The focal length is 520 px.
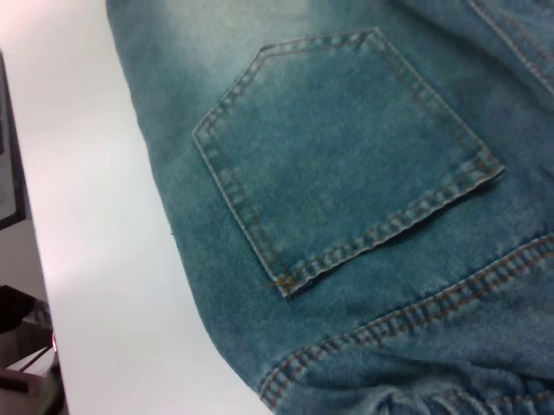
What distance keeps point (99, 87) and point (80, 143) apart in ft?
0.142

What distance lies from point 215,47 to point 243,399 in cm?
21.5

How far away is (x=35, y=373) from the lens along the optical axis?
647 mm

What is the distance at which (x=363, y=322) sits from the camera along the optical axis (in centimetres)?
23.5

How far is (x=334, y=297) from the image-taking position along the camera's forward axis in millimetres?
244

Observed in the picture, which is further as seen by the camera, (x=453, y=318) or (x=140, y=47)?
(x=140, y=47)

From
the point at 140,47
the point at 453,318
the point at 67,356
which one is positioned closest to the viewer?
the point at 453,318

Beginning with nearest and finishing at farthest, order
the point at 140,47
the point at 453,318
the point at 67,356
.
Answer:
the point at 453,318 < the point at 67,356 < the point at 140,47

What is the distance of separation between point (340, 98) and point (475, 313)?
13.0 cm

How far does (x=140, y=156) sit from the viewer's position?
0.322m

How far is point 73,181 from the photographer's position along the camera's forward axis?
33.0 centimetres

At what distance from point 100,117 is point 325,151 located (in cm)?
16.2

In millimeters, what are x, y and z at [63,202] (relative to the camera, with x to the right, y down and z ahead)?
(-135, -4, 325)

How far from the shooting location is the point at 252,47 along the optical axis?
0.327 meters

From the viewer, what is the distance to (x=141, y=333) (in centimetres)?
27.5

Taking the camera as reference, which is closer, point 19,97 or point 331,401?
point 331,401

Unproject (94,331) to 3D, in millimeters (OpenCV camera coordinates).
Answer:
(-101, 66, 284)

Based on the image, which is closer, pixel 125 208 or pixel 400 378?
pixel 400 378

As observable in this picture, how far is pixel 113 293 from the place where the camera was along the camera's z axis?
289mm

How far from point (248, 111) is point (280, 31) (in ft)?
0.215

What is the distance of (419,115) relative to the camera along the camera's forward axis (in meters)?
0.268

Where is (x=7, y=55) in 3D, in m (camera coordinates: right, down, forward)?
(-0.207, -0.116, 0.399)
